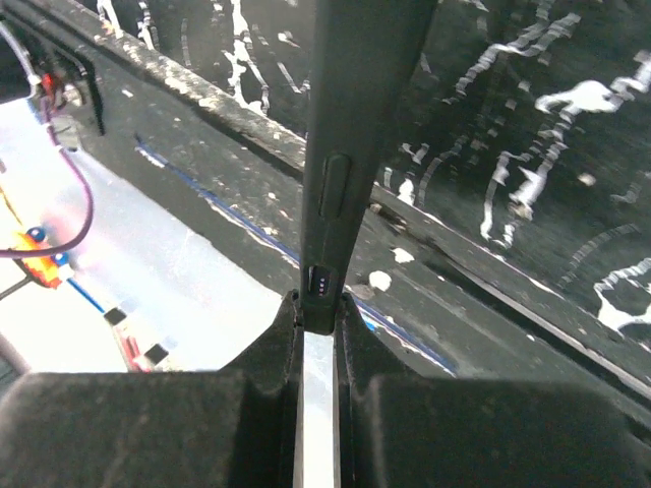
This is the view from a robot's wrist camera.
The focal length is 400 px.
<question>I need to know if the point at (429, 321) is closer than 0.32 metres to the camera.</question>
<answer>Yes</answer>
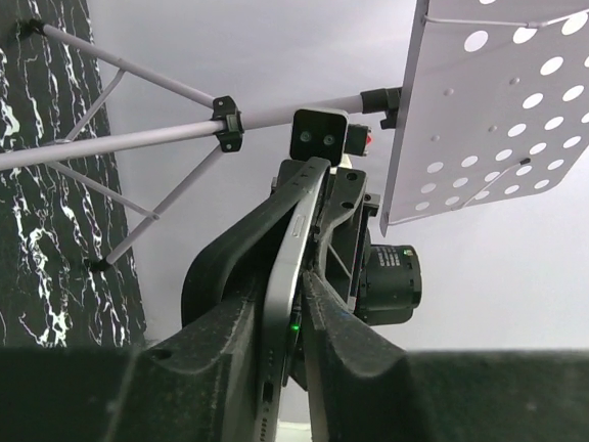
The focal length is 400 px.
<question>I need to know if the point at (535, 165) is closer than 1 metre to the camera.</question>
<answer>Yes</answer>
